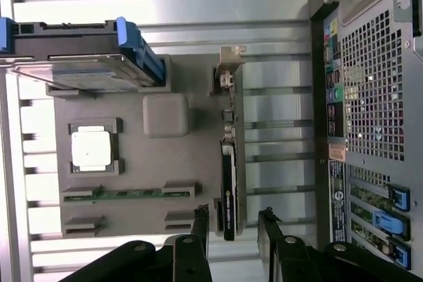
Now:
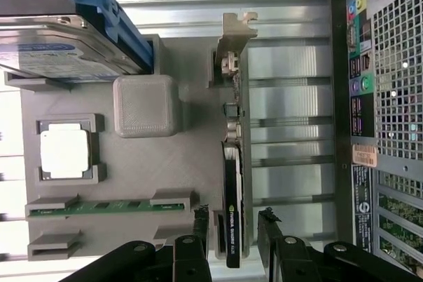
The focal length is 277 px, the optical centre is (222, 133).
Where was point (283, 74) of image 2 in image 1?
[272, 84]
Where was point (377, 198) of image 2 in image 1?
[349, 188]
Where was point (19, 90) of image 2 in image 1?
[53, 98]
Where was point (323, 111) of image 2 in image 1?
[306, 115]
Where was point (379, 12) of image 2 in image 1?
[346, 37]
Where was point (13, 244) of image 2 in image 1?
[47, 226]
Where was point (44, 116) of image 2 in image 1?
[74, 120]
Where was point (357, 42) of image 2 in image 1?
[331, 59]
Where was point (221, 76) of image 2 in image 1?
[220, 87]
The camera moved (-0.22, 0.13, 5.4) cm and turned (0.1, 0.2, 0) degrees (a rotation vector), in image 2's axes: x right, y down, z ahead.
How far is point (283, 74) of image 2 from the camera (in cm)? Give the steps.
Match in image 1: (272, 84)
Lens distortion: small
Without the rotation = (272, 84) rotated by (-0.1, -0.2, 0) degrees = (271, 85)
Disparity in x = 271 − 283 = -12 px
Pixels from centre = 271 − 222 = 49 px
Depth = (focal length × move right − pixels from centre × move ahead) ÷ disparity = (277 × (-0.22) − 49 × 5.4) ÷ (-12) = (-60.94 − 264.6) ÷ (-12) = -325.54 ÷ (-12) = 27.1 cm
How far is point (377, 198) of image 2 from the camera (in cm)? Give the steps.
Match in image 1: (349, 188)
Lens distortion: small
Without the rotation = (349, 188) rotated by (-0.1, -0.2, 0) degrees = (348, 188)
Disparity in x = 348 − 377 = -29 px
Pixels from centre = 348 − 222 = 126 px
Depth = (focal length × move right − pixels from centre × move ahead) ÷ disparity = (277 × (-0.22) − 126 × 5.4) ÷ (-29) = (-60.94 − 680.4) ÷ (-29) = -741.34 ÷ (-29) = 25.6 cm
